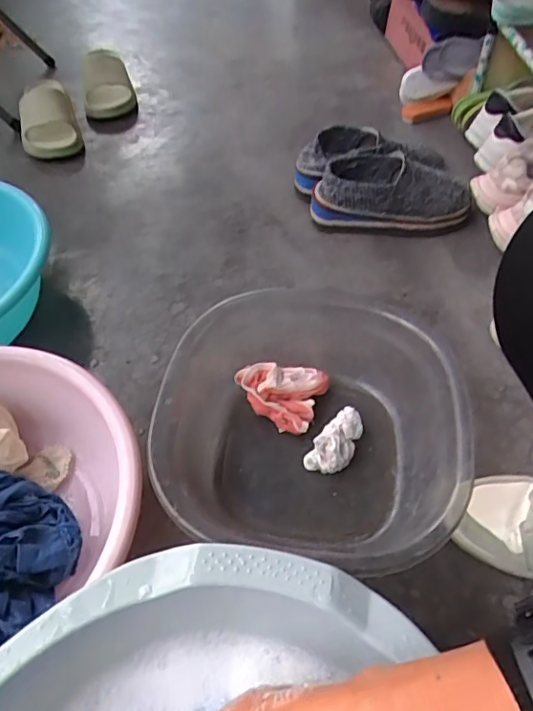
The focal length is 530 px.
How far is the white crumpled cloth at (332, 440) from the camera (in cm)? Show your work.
Edge pixels: (355, 409), (320, 472)
Real size parallel to the image plane ≈ 7.9 cm
Apparent size = √((355 − 320)² + (472 − 409)²) = 72 px
Distance from the camera = focal length × real size ÷ apparent size = 530 × 7.9 ÷ 72 = 58.2 cm
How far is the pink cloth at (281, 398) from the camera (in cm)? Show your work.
Edge pixels: (234, 381), (329, 381)
Real size parallel to the image plane ≈ 11.0 cm
Apparent size = 329 − 234 = 95 px
Distance from the camera = focal length × real size ÷ apparent size = 530 × 11.0 ÷ 95 = 61.4 cm
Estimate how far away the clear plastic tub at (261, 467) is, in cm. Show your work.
Edge pixels: (148, 435), (474, 435)
Real size parallel to the image plane ≈ 34.4 cm
Apparent size = 474 − 148 = 326 px
Distance from the camera = focal length × real size ÷ apparent size = 530 × 34.4 ÷ 326 = 55.9 cm
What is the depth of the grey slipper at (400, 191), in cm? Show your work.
Edge pixels: (312, 192), (471, 201)
Real size parallel to the image plane ≈ 24.4 cm
Apparent size = √((471 − 312)² + (201 − 192)²) = 159 px
Distance from the camera = focal length × real size ÷ apparent size = 530 × 24.4 ÷ 159 = 81.3 cm
